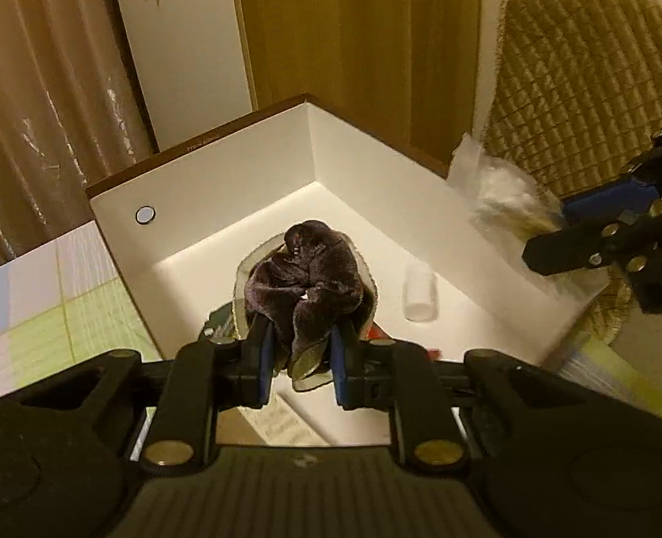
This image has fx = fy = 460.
farther item, the spot at pixel <223, 210> vs the spot at pixel <486, 306> ... spot at pixel <223, 210>
the spot at pixel <259, 178> distance from viewpoint (mm) ... 471
the spot at pixel <309, 309>/the spot at pixel <302, 120> farther from lens ... spot at pixel <302, 120>
more distant of the spot at pixel <399, 234> / the spot at pixel <95, 50> ... spot at pixel <95, 50>
line length the spot at pixel <399, 234> to the spot at pixel <259, 178> (mm) ... 156
